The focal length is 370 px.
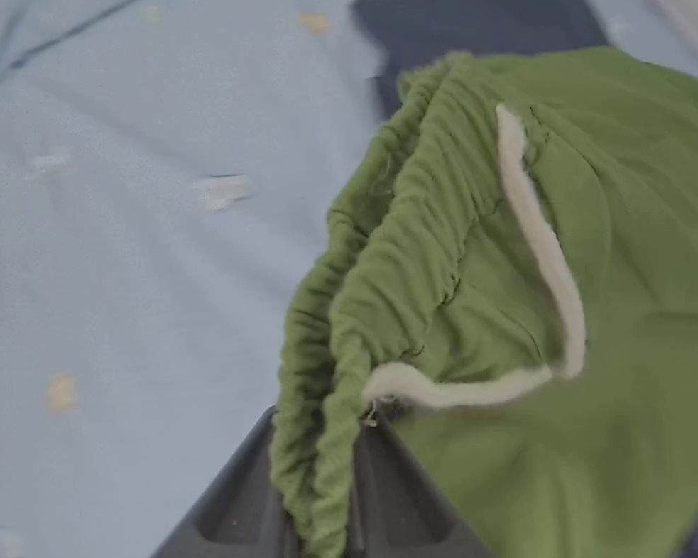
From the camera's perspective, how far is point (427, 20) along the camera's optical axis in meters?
0.277

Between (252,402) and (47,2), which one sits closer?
(252,402)

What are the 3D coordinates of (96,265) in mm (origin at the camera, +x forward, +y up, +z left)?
(279, 6, 221)

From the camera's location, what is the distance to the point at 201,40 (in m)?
0.315

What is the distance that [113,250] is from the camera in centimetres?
28.0

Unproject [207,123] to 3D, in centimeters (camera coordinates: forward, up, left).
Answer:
(29.3, 13.7, 12.6)

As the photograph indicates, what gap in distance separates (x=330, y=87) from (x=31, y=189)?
0.337 m

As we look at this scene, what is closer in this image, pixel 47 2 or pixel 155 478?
pixel 155 478

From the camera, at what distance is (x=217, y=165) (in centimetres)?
28.5

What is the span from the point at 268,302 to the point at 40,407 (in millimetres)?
241

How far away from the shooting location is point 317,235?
0.266 m

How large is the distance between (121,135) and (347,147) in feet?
0.750

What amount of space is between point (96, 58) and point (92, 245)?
252 millimetres

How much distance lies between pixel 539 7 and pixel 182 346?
1.427 ft

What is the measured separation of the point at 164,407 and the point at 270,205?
0.176m

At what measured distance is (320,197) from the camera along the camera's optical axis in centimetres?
27.1

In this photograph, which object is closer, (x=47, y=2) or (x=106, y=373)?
(x=106, y=373)

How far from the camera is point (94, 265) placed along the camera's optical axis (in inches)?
11.00

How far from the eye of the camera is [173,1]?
33.6 centimetres

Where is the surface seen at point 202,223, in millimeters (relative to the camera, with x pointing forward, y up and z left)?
(277, 43, 117)

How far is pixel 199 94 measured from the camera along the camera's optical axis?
11.82 inches
